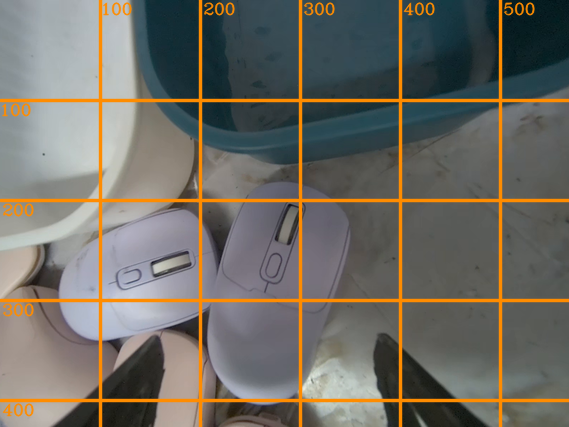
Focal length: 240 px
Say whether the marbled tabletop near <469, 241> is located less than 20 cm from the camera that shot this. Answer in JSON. {"result": true}
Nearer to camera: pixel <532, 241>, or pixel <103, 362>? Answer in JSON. {"result": "pixel <532, 241>"}
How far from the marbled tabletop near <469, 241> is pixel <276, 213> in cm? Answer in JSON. {"result_cm": 9.6}
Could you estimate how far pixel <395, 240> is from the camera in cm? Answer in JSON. {"result_cm": 12.9}
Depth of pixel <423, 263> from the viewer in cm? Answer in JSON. {"result_cm": 12.7}
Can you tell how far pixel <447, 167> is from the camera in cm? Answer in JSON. {"result_cm": 12.7}
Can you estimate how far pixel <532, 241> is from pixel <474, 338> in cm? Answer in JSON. {"result_cm": 5.0}
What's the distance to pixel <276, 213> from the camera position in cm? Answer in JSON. {"result_cm": 11.0}
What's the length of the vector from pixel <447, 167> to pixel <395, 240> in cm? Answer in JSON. {"result_cm": 4.3}
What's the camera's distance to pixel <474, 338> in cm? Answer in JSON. {"result_cm": 12.1}
